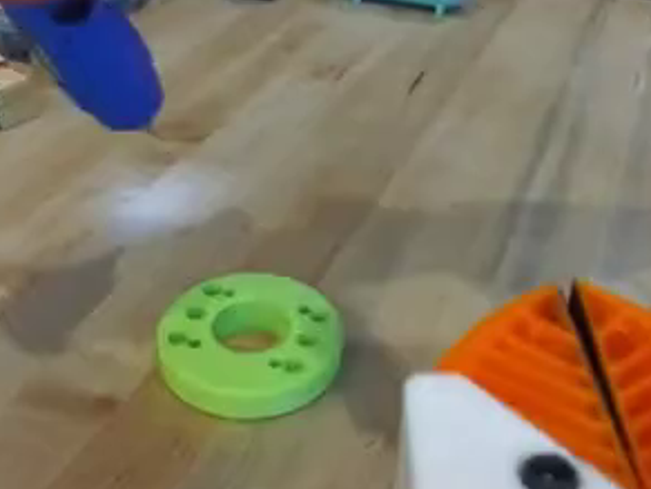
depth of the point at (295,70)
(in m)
Somewhere near 0.685 metres.

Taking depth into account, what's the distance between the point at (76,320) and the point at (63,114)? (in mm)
They're about 231 millimetres apart.

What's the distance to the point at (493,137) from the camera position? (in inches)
I'd estimate 23.7 inches.

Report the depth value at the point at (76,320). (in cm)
Depth: 42.0 centimetres.

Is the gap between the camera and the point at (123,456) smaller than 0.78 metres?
Yes.

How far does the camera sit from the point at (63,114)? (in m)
About 0.600 metres from the camera.

